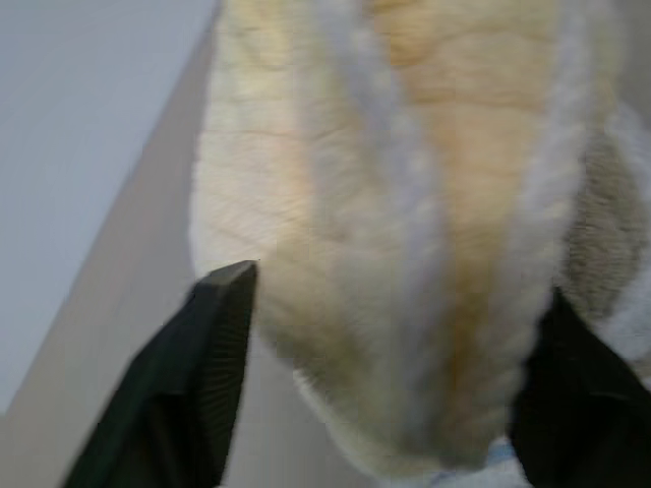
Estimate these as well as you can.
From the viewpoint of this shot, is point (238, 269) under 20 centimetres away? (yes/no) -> yes
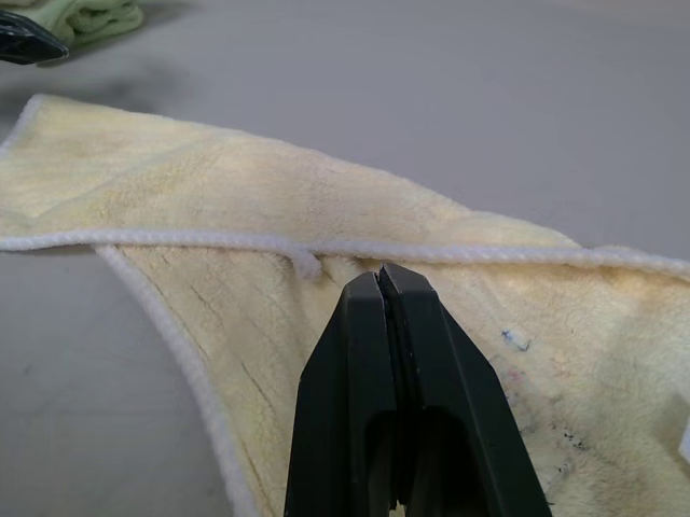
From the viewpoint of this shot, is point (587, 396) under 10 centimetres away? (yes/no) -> no
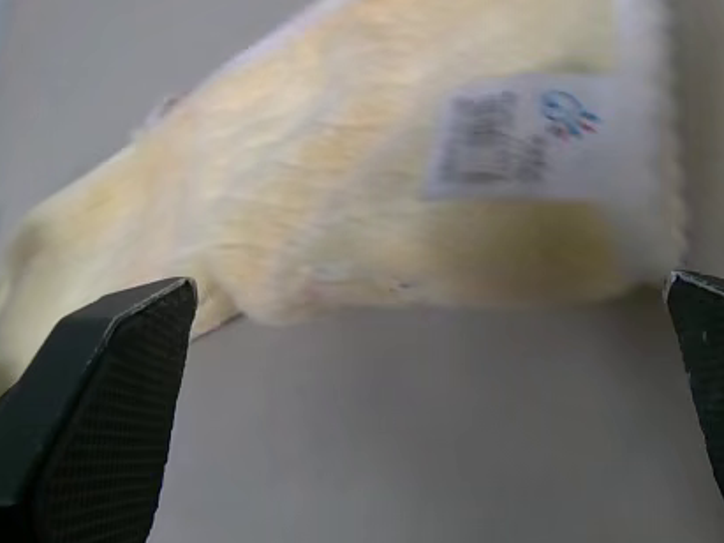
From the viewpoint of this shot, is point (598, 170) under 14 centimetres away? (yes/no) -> yes
